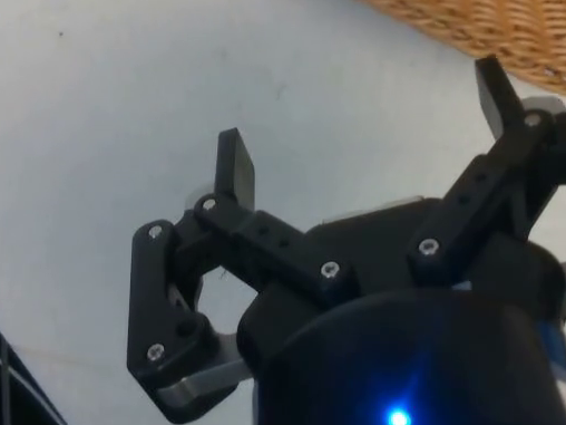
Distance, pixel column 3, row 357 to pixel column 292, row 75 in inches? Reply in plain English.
Pixel column 3, row 357 and pixel column 292, row 75 are 16.4 inches apart.
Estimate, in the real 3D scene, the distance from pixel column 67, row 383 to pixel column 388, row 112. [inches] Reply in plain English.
In the real scene, pixel column 67, row 383 and pixel column 388, row 112 are separated by 16.9 inches, point to point.
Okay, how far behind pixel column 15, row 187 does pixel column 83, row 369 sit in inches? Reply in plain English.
Behind pixel column 15, row 187, at a greater camera distance, sits pixel column 83, row 369, by 5.8 inches.
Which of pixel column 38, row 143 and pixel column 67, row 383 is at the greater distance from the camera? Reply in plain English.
Checking pixel column 38, row 143 against pixel column 67, row 383, the farther from the camera turns out to be pixel column 67, row 383.
